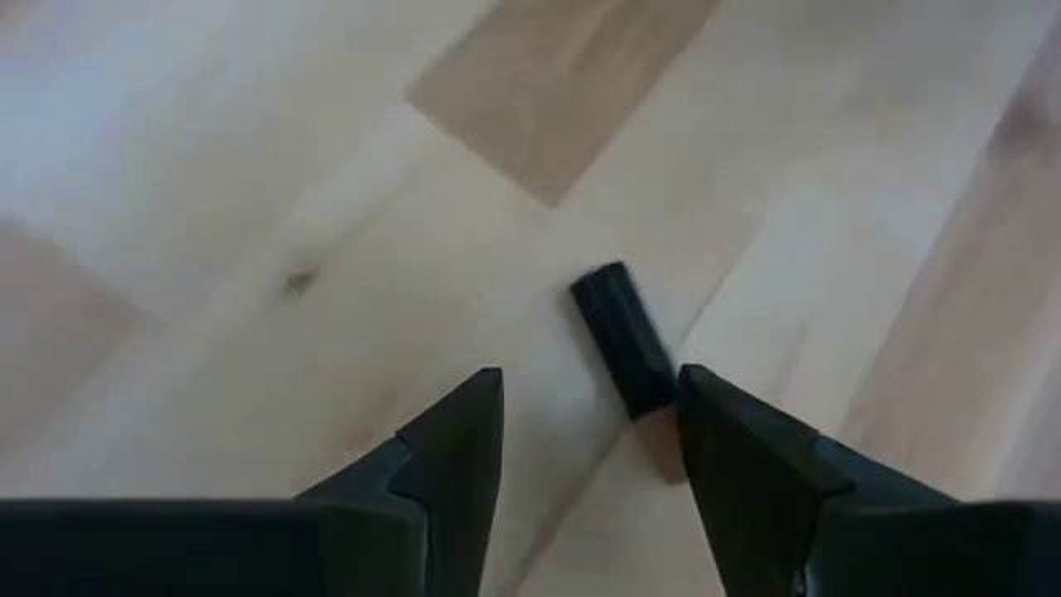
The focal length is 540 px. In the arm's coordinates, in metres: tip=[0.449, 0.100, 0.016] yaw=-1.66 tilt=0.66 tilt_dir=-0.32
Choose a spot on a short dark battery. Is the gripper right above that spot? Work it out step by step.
Short dark battery: at (625, 339)
Where the gripper would land: (573, 398)
Offset right in the picture ≈ 0.011 m
Offset up in the picture ≈ 0.013 m
Picture right, in the arm's axes = (cos(yaw), sin(yaw)) = (cos(-1.66), sin(-1.66)) = (-0.089, -0.996)
Picture up, in the arm's axes = (-sin(yaw), cos(yaw)) = (0.996, -0.089)
Move = offset right · picture right + offset up · picture up = 0.011 · (-0.089, -0.996) + 0.013 · (0.996, -0.089) = (0.012, -0.012) m
Target = tip + move = (0.449, 0.100) + (0.012, -0.012) = (0.461, 0.088) m
Length of the move = √(0.012² + (-0.012)²) = 0.017 m
Lined up (within 0.02 m)? 0.017 < 0.02, so yes
